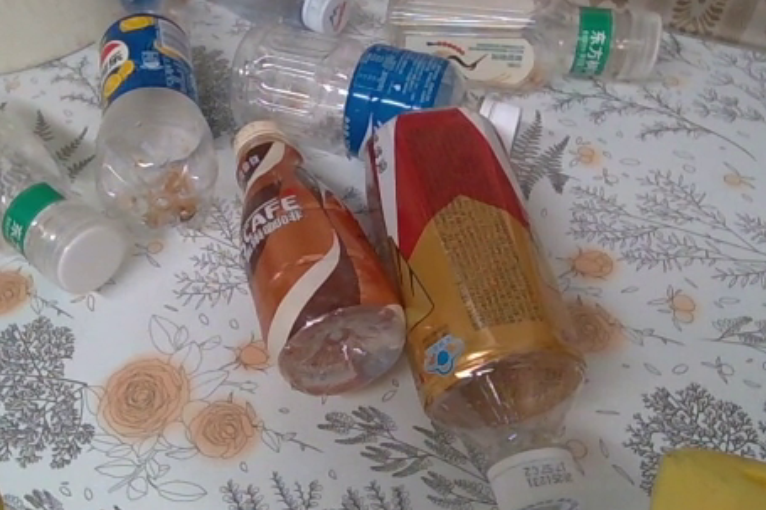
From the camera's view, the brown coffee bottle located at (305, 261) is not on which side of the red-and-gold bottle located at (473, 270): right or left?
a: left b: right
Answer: b
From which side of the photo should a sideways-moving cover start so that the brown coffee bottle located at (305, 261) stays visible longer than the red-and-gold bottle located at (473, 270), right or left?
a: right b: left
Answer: a
